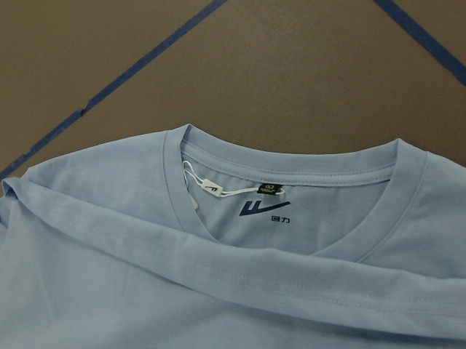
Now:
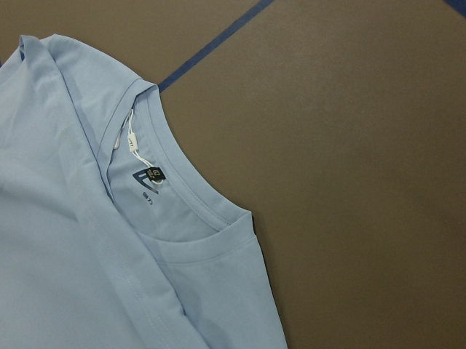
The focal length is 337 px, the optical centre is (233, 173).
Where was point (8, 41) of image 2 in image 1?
out of view
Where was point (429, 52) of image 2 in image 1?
[364, 57]
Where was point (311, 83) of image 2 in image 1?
[257, 83]
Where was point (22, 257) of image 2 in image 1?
out of view
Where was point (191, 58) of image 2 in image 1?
[145, 55]
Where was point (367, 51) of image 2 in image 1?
[309, 54]
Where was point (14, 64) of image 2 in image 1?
out of view
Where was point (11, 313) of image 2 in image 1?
out of view
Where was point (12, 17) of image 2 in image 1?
out of view
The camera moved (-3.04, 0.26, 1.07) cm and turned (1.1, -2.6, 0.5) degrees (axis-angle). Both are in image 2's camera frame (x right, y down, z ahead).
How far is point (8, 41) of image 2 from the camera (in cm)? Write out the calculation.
In image 1: out of view, so can't triangulate
Estimated depth ≈ 43.8 cm
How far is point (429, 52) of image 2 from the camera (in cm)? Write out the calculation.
In image 1: (364, 57)
Lens distortion: small
With the camera's turn undone = (364, 57) rotated by (-1.1, 2.6, -0.5) degrees = (380, 61)
Shift in x = 380 - 429 = -49 px
Pixels from centre = 380 - 233 = 147 px
Depth = (focal length × move right - pixels from centre × move ahead) / shift = (337 × (-3.04) - 147 × 1.07) / (-49) = (-1024.48 - 157.29) / (-49) = -1181.77 / (-49) = 24.1 cm
